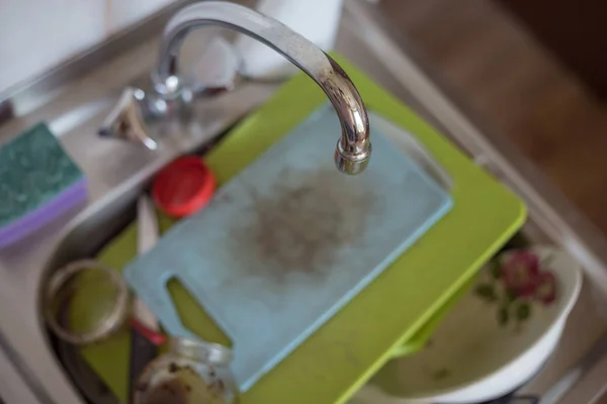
Can you estimate how wide the red plastic lid at (183, 187) actually is, in cm? A rough figure will do.

6 centimetres.

Report the point-to-point distance between the red plastic lid at (183, 187) and the knife at (141, 311). Use cm. A rough figure will do.

12 centimetres.

Ignore everything else; how wide is the blue cutting board at (288, 241), in cm? A rough figure will do.

15 centimetres.

Depth reading at the red plastic lid at (183, 187), in cm? A rough figure will do.

99 centimetres.

